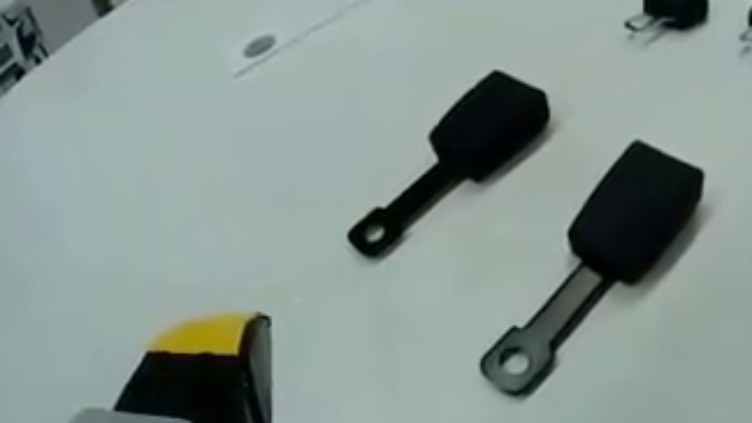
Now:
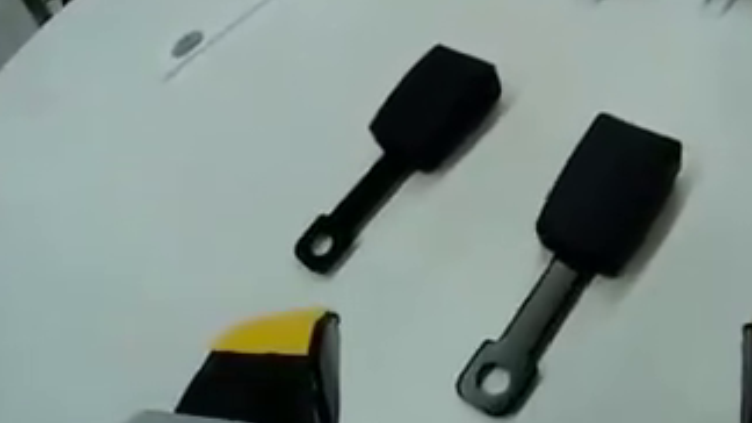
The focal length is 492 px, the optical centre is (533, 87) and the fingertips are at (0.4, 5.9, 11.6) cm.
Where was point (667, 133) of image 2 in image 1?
[692, 162]
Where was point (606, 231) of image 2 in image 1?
[630, 243]
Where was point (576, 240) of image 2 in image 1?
[602, 249]
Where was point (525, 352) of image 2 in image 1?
[547, 341]
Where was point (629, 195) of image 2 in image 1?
[653, 214]
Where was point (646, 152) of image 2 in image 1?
[672, 177]
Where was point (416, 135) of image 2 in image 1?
[469, 145]
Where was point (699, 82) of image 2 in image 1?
[732, 123]
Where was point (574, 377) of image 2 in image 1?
[591, 367]
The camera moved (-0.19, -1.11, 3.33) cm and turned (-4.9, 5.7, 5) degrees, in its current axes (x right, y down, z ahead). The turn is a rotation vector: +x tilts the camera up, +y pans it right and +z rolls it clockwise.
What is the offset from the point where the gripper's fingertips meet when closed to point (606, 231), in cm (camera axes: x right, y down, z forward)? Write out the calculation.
In image 1: (630, 243)
Lens distortion: small
Corrected for the turn = (630, 243) rotated by (4.9, -5.7, -5) degrees = (589, 189)
Parallax in y = 189 − 231 = -42 px
Pixels from centre = 189 − 87 = 102 px
Depth = (focal length × move down − pixels from centre × move ahead) ÷ parallax = (492 × (-1.11) − 102 × 3.33) ÷ (-42) = (-546.12 − 339.66) ÷ (-42) = -885.78 ÷ (-42) = 21.1 cm
Right of the camera ≈ 3.3 cm
Down from the camera ≈ 6.4 cm
Offset = (right, down, depth) − fingertips = (3.3, 6.4, 21.1) − (0.4, 5.9, 11.6) = (2.9, 0.5, 9.5) cm
Would closing now pinch that exact spot? no
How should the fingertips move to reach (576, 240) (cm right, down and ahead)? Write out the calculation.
In image 1: (602, 249)
Lens distortion: small
Corrected for the turn = (602, 249) rotated by (4.9, -5.7, -5) degrees = (563, 198)
Parallax in y = 198 − 240 = -42 px
Pixels from centre = 198 − 87 = 111 px
Depth = (focal length × move down − pixels from centre × move ahead) ÷ parallax = (492 × (-1.11) − 111 × 3.33) ÷ (-42) = (-546.12 − 369.63) ÷ (-42) = -915.75 ÷ (-42) = 21.8 cm
Right of the camera ≈ 2.0 cm
Down from the camera ≈ 7.0 cm
Offset = (right, down, depth) − fingertips = (2.0, 7.0, 21.8) − (0.4, 5.9, 11.6) = (1.6, 1.1, 10.2) cm
Would closing now pinch that exact spot? no
